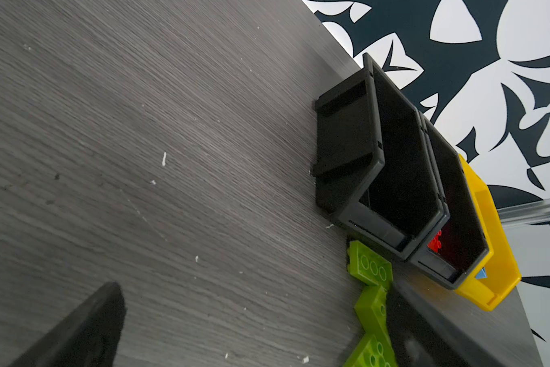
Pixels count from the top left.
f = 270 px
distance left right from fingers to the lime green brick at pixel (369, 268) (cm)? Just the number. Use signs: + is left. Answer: -12.7
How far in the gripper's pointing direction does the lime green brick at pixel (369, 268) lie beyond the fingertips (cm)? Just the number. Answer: 13.6
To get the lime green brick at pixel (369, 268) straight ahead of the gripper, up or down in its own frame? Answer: down
